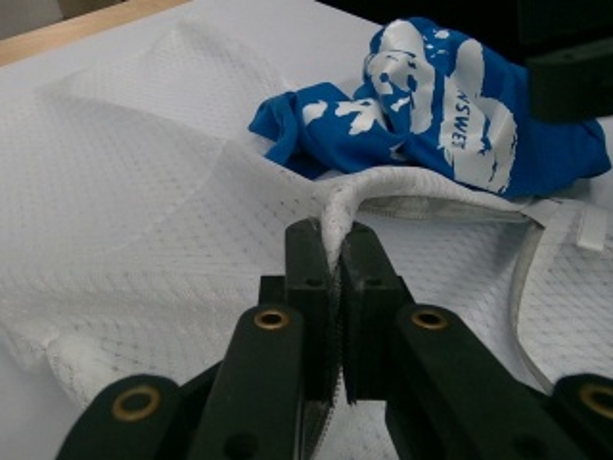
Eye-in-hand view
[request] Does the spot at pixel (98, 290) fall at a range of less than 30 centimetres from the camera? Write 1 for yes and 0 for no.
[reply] 1
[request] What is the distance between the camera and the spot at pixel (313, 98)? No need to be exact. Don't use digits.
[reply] twenty-two centimetres
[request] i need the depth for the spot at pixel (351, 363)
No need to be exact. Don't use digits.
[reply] eight centimetres
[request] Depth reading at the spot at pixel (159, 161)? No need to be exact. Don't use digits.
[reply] twenty-five centimetres
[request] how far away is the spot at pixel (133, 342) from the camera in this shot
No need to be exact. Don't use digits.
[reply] seventeen centimetres
